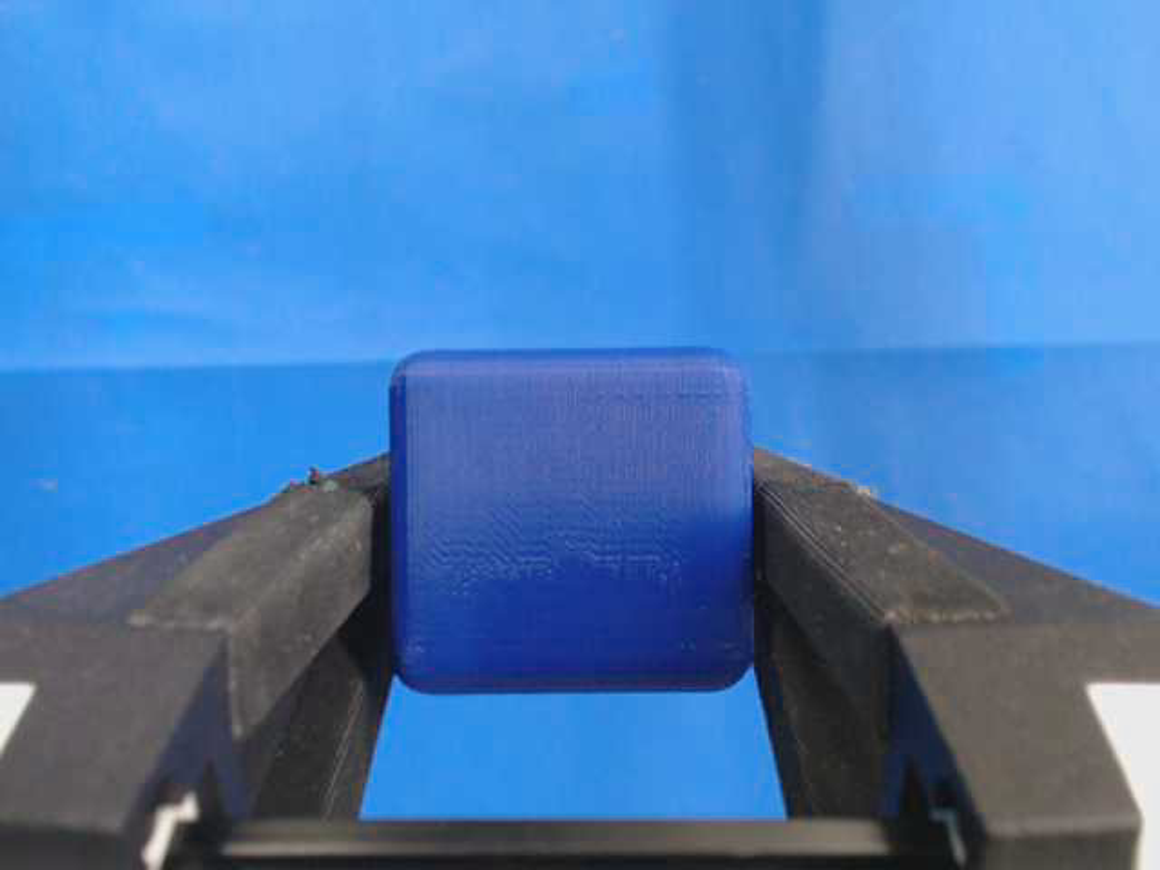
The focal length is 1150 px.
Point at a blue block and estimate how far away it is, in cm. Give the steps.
Pixel: (573, 499)
Opposite edges: (392, 521), (751, 521)
Size in the image = 751 - 392 = 359 px
Actual size ~ 4.2 cm
Distance = focal length * actual size / size in the image = 1150 * 4.2 / 359 = 13.5 cm
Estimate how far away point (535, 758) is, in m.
0.37
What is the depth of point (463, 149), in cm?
39.8
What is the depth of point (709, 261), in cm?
39.7
